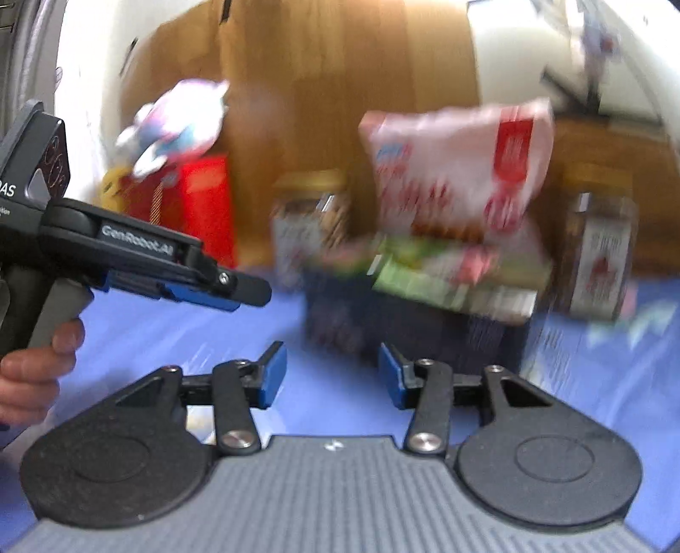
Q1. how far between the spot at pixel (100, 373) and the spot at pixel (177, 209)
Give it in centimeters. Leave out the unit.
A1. 27

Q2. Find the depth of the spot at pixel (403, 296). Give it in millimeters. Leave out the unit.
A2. 202

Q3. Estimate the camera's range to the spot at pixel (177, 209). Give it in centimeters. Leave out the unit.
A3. 42

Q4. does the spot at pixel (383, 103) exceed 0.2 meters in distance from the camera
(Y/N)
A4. Y

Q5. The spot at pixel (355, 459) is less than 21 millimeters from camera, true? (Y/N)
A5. N

